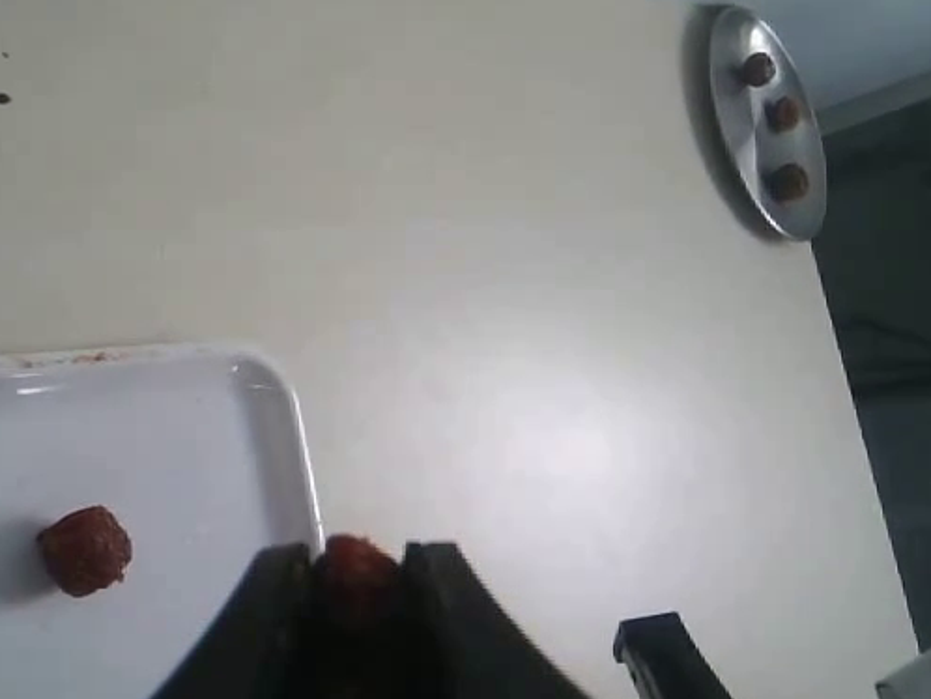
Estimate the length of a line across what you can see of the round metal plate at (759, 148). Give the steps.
Physical size ~ 20.5 cm
Edge pixels: (725, 10), (810, 238)
Apparent size = sqrt((810 - 725)**2 + (238 - 10)**2) = 243 px
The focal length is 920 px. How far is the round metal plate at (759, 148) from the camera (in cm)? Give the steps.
Depth = focal length * physical size / apparent size = 920 * 20.5 / 243 = 77.6 cm
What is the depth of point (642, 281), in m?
0.610
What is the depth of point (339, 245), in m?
0.428
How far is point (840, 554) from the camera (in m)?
0.729
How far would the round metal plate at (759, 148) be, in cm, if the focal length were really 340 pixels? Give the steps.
Depth = focal length * physical size / apparent size = 340 * 20.5 / 243 = 28.7 cm
